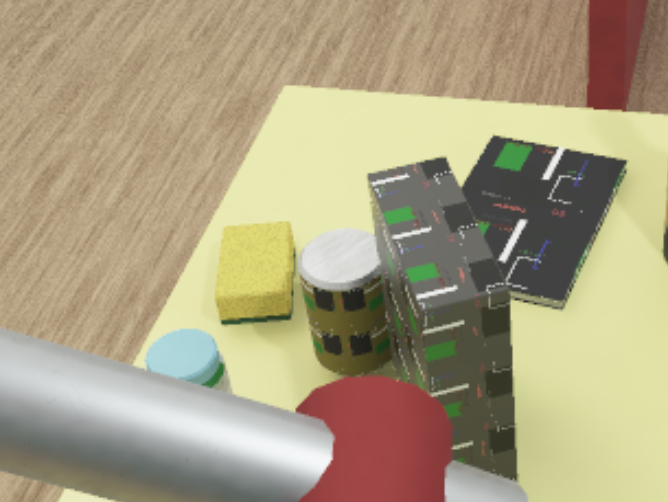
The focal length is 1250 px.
The camera depth at the can located at (344, 301) is 100cm.
A string stretched from pixel (261, 244) to the box located at (447, 307) would measure 37cm.
The straight-line distance between the sponge located at (255, 272) and the can located at (344, 301) is 15cm.
The camera sees the book located at (542, 213) at a depth of 118cm.
The z-distance from the camera to the box located at (447, 307) is 82cm.
The distance between the lens and pixel (388, 314) is 101cm.
Comparing pixel (467, 183) with pixel (590, 51), the object at greater depth is pixel (590, 51).
Going straight from pixel (590, 51) to the book located at (542, 213) covers 120cm.
